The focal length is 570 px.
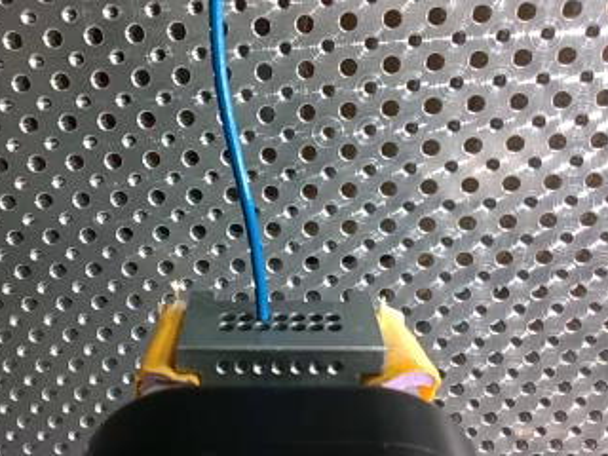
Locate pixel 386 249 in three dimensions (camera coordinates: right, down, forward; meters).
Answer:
(0.044, 0.012, 0.306)

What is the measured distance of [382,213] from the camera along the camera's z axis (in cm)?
29.9

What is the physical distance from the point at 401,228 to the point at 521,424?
0.143m

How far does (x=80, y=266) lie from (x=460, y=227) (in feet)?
0.675

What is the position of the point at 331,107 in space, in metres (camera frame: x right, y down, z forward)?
(0.013, -0.059, 0.282)

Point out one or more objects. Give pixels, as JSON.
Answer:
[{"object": "dark grey connector", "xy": [280, 335]}, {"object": "blue cable", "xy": [240, 179]}]

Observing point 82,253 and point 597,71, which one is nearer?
point 597,71

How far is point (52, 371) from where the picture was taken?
0.331m

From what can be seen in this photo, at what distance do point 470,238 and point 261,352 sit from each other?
8.72 inches

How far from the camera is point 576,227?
30.2 centimetres

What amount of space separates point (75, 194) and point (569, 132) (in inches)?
9.83

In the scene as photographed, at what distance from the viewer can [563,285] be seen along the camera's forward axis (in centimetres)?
31.2

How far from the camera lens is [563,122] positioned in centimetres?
28.5

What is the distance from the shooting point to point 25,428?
0.345 metres

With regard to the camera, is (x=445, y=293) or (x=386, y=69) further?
(x=445, y=293)

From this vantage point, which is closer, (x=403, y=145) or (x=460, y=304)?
(x=403, y=145)

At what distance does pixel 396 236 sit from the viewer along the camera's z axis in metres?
0.303

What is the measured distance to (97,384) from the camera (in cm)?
33.4
